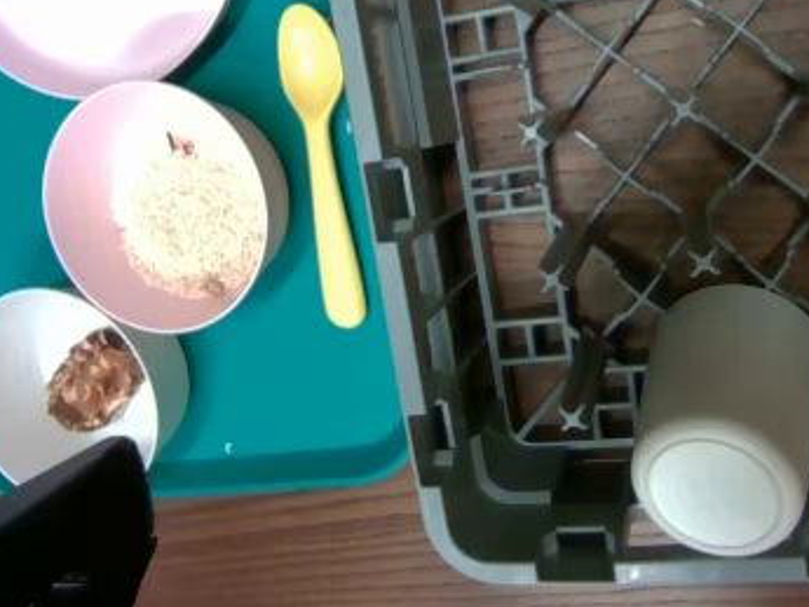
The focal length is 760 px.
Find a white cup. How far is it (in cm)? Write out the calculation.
Location: (742, 366)
Edges: (705, 552), (757, 290)
Apparent span = √((757 − 705)² + (552 − 290)²) = 267 px
True span ≈ 10.3 cm
Depth = focal length × true span ÷ apparent span = 760 × 10.3 ÷ 267 = 29.3 cm
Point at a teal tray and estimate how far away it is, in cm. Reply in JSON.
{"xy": [294, 413], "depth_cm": 41.0}
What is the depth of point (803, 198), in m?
0.322
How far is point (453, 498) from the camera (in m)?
0.293
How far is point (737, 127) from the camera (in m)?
0.329
